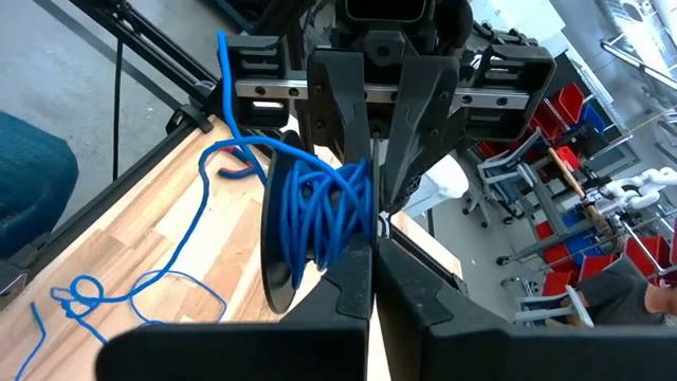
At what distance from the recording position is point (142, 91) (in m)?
1.501

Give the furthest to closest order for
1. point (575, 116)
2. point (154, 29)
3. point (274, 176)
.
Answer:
point (575, 116), point (154, 29), point (274, 176)

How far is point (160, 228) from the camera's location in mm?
439

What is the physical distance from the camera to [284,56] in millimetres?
191

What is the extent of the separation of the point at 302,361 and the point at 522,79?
0.205 metres

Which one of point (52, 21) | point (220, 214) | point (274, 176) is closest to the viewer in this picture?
point (274, 176)

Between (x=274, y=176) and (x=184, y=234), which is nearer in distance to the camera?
(x=274, y=176)

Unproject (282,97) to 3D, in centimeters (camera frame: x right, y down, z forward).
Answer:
(-3.3, -5.5, 19.8)

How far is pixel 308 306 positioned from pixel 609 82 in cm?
572.6

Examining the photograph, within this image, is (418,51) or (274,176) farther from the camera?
(418,51)

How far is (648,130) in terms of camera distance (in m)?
4.145

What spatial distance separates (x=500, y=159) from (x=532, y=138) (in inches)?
15.54

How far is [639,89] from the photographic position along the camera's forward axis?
426.9 cm

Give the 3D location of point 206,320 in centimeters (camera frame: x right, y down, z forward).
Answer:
(-16.2, 15.6, 41.4)

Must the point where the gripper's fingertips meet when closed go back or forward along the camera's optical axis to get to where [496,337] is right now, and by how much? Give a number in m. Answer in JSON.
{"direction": "back", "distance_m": 0.069}

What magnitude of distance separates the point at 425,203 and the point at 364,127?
190.2 centimetres

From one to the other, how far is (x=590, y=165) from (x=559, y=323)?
9.216 feet

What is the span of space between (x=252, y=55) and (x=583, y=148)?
4802mm

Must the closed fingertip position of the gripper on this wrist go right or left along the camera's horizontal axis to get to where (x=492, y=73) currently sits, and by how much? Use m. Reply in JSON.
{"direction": "right", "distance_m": 0.074}

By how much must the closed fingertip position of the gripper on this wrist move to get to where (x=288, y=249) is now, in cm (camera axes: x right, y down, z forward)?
(-2.8, 0.1, 0.6)

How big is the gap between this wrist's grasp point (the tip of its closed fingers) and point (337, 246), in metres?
0.011

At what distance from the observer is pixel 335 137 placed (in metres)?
0.185

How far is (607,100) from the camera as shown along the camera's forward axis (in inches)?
164.72

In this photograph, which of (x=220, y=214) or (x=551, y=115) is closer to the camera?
(x=220, y=214)

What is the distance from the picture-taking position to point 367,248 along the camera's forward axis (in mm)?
95

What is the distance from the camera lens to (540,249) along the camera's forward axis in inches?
127.32

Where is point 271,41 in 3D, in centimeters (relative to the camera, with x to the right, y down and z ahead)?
(-3.7, -8.2, 18.5)
